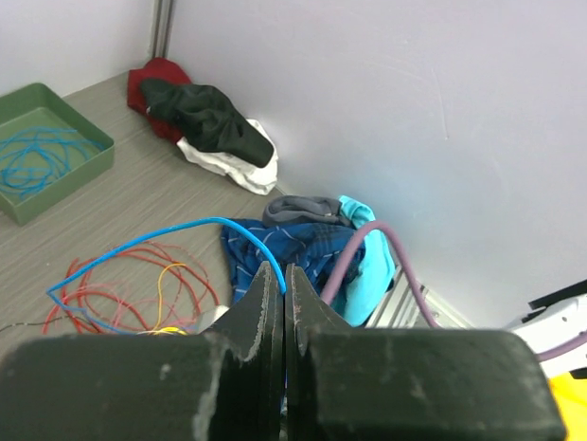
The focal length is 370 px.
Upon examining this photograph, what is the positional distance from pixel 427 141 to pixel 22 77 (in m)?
0.700

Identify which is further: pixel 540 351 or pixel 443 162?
pixel 443 162

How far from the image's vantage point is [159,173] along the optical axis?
722mm

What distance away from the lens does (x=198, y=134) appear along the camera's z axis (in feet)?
2.196

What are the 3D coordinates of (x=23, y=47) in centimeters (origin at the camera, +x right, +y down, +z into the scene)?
(-43.3, -27.6, 58.8)

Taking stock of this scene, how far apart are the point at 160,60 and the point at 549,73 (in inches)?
28.81

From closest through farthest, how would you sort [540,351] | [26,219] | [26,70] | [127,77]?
[540,351] → [26,219] → [26,70] → [127,77]

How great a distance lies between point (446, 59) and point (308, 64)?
0.785 ft

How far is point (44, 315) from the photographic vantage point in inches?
20.60

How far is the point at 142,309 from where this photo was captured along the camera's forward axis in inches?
22.89

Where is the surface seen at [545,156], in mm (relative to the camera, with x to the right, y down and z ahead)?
(379, -97, 557)

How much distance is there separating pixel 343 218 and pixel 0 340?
0.541m

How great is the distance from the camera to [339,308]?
0.653 meters

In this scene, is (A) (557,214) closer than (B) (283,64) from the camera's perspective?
Yes

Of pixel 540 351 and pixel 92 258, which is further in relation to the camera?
pixel 92 258

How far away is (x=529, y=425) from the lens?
1.15 inches

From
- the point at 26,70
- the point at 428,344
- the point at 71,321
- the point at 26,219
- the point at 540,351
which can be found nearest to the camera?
the point at 428,344

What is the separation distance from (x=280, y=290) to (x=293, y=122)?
0.698 meters

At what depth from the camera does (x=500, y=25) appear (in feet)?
1.622

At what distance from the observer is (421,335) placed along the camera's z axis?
34 millimetres

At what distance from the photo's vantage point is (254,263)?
0.644 m

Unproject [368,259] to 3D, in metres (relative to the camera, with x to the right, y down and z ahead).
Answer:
(0.129, 0.066, 0.638)

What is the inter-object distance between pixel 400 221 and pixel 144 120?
572 mm
